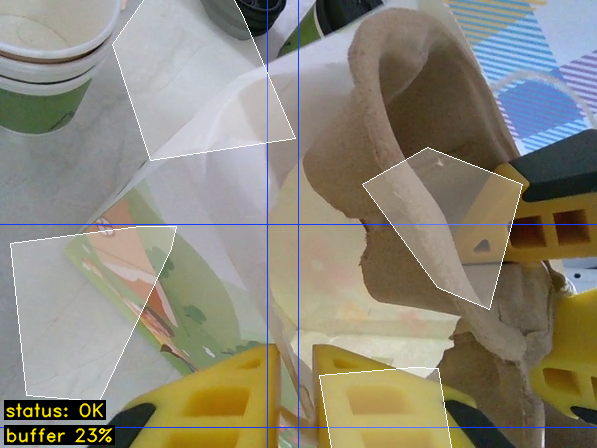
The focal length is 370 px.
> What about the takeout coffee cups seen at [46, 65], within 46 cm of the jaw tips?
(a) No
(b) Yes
(b) Yes
